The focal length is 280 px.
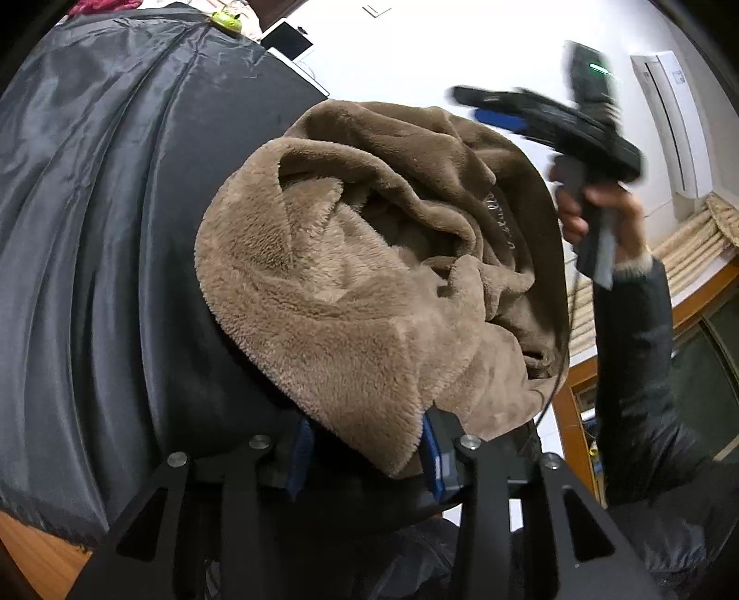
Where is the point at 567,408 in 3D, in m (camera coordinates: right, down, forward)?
(0.989, 0.452, 1.084)

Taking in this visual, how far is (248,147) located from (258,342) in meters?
0.179

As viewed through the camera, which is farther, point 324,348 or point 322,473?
point 322,473

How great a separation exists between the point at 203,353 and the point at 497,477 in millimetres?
111

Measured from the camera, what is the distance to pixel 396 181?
14.2cm

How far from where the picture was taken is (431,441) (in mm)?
83

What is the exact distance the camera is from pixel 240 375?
0.366 feet

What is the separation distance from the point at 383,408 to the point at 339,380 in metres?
0.017

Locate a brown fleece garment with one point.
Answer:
[369,276]

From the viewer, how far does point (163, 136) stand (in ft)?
0.383

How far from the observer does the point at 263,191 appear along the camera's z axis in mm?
97

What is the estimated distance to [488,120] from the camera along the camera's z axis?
0.720 ft

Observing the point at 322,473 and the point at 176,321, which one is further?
the point at 322,473

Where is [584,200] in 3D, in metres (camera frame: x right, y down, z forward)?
(0.184, -0.097, 0.172)

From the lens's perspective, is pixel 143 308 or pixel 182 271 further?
pixel 182 271

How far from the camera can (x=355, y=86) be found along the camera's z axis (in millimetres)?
884

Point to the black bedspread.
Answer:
(93, 230)

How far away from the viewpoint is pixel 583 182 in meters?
0.167

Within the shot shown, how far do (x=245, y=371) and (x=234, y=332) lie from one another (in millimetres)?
27
